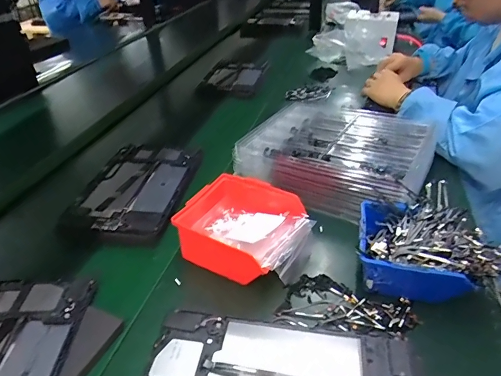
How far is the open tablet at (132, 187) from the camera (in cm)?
62.0
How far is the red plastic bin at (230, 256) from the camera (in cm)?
50.6
